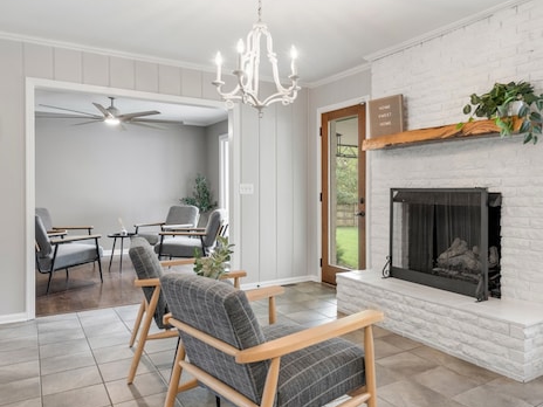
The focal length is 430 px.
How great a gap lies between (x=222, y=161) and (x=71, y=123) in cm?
261

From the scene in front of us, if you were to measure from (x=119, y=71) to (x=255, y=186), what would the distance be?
1.86 metres

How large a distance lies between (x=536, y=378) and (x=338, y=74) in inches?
141

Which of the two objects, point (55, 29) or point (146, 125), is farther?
point (146, 125)

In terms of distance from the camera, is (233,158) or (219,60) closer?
(219,60)

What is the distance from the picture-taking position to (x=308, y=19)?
11.0ft

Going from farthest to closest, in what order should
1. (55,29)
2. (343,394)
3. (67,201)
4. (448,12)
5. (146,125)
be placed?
(67,201)
(146,125)
(55,29)
(448,12)
(343,394)

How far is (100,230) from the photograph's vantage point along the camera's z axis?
7901 mm

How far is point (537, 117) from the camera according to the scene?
2653 millimetres

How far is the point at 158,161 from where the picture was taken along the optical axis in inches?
329

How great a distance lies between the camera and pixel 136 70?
4420mm

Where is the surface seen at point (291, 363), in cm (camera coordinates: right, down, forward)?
(9, 66, 180)

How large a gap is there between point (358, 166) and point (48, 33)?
3.20 meters

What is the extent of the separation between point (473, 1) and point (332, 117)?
231 cm

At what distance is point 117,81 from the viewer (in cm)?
434

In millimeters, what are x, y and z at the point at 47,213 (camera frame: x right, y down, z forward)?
(-3197, 137, 6553)

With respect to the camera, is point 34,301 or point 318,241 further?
point 318,241

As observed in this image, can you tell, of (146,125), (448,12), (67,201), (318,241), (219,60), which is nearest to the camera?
(219,60)

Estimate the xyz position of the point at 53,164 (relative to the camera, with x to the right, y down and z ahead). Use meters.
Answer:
(-3.61, -0.66, 7.58)

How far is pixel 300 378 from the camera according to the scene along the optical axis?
1.72m

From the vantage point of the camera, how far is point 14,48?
3950 millimetres

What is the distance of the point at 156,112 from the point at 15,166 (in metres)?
1.75

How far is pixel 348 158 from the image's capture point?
195 inches
